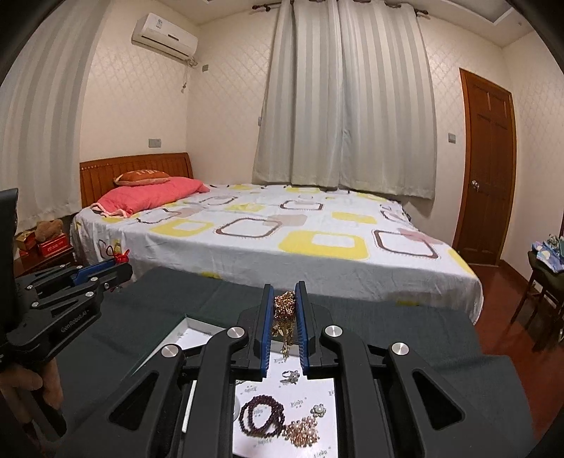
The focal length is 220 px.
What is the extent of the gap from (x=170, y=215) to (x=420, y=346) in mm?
1136

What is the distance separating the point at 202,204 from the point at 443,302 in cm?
128.6

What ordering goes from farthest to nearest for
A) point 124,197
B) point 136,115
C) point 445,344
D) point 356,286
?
point 136,115 > point 124,197 > point 356,286 > point 445,344

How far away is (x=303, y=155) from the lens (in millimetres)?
1787

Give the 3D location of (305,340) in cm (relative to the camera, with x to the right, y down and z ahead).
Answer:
(0.8, 3.9, 7.5)

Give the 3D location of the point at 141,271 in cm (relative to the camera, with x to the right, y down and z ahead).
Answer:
(-58.7, 14.2, 73.7)

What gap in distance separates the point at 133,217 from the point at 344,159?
1641 mm

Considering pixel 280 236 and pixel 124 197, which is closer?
pixel 280 236

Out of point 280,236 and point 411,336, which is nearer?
point 411,336

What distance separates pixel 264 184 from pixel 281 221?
1.19 m

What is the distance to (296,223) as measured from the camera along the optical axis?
847mm

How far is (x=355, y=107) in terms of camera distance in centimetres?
152.7

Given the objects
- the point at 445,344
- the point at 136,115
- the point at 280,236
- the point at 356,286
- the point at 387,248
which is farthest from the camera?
the point at 136,115

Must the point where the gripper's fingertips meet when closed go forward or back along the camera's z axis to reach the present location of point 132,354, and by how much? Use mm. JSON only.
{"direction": "forward", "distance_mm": 157}

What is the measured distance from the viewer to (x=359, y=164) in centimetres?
167.7

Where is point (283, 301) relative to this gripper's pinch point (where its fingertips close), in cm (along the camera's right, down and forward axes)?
(-0.2, 0.7, 1.3)

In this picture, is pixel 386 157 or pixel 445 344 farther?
pixel 386 157

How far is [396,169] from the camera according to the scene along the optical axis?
5.249 feet

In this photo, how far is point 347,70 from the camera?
1428 millimetres

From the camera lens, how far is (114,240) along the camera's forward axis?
782 millimetres

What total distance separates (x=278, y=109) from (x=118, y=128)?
143.8cm

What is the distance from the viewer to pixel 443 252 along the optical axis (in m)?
0.59

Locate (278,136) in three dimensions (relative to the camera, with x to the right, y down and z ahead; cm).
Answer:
(-6.0, -90.6, 181.2)

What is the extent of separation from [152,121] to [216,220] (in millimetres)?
1584

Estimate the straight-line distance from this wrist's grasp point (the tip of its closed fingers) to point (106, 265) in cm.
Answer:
17.6

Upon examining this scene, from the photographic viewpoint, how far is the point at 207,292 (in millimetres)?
546

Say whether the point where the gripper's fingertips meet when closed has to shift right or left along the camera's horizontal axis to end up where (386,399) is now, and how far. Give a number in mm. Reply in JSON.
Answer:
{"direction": "right", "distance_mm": 34}
